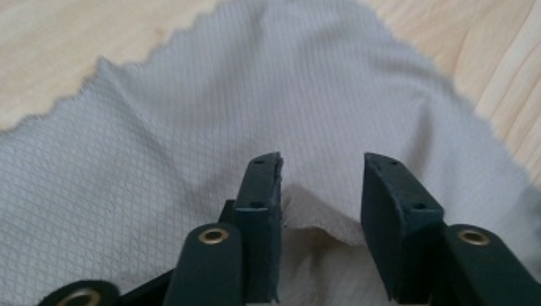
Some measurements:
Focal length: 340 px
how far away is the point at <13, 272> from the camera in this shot 12.7 cm
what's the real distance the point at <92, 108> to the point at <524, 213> 19.6 cm
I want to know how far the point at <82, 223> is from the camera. 13.4 cm
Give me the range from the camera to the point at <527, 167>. 15.3 cm
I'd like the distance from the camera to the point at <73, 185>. 13.9 cm
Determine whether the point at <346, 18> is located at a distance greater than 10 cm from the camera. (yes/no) Yes
